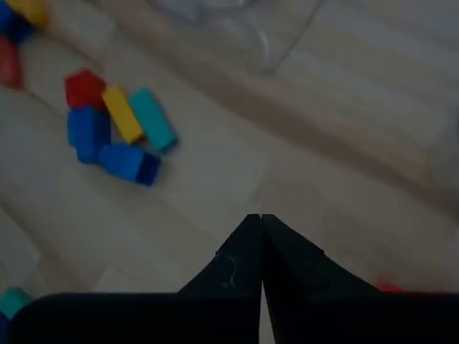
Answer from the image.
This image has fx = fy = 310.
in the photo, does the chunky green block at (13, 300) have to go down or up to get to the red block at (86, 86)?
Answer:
Up.
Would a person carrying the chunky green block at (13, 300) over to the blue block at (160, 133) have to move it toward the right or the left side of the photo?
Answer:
Right.
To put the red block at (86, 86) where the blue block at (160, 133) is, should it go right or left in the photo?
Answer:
Right.
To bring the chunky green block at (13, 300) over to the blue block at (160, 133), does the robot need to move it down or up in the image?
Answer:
Up.
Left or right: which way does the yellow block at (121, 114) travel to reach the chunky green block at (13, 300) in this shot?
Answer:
Left.
